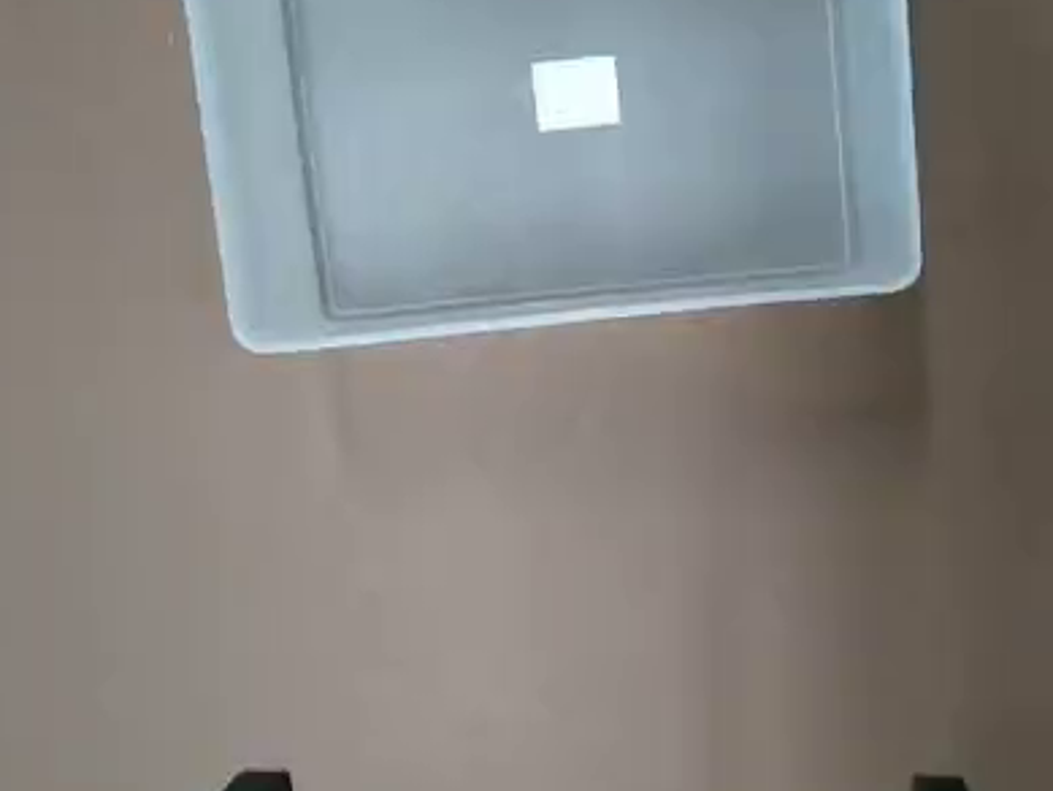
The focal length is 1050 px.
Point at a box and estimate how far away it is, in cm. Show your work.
Location: (550, 315)
Opposite edges: (194, 83), (905, 12)
Size in pixels = sqrt((905 - 194)**2 + (83 - 12)**2) = 715 px
True size ~ 32.2 cm
Distance from the camera = focal length * true size / size in pixels = 1050 * 32.2 / 715 = 47.3 cm
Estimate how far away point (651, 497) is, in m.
0.601
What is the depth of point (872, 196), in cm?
53.6
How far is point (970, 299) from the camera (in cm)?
58.6
